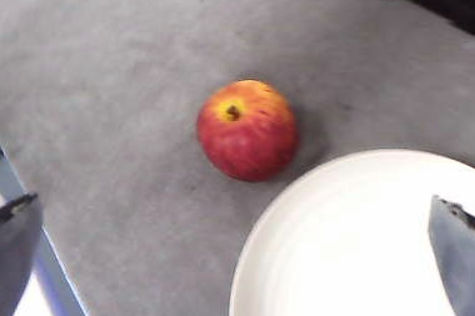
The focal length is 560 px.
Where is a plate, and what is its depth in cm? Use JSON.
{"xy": [336, 295], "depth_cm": 36.7}
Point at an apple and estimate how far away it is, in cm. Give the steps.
Location: (245, 120)
Edges: (225, 86), (271, 177)
Apparent size = √((271 - 225)² + (177 - 86)²) = 102 px
True size ≈ 7.5 cm
Depth = focal length × true size / apparent size = 560 × 7.5 / 102 = 41.2 cm
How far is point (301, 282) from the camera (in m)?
0.38
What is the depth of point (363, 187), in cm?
39.7
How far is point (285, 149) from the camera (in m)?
0.41
